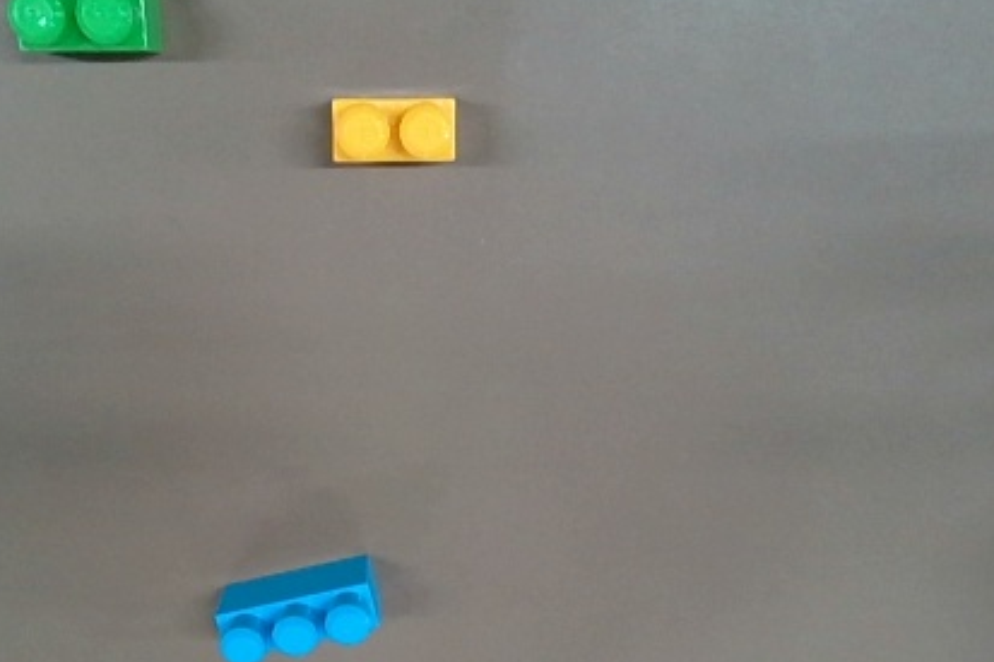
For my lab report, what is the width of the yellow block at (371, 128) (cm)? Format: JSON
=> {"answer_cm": 3.1}
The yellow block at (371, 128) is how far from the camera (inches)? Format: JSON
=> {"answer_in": 18.1}
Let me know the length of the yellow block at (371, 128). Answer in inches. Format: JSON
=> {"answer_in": 2.3}
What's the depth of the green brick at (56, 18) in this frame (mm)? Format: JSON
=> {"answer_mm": 437}
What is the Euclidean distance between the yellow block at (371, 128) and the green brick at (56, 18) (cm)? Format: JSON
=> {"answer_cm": 15.7}
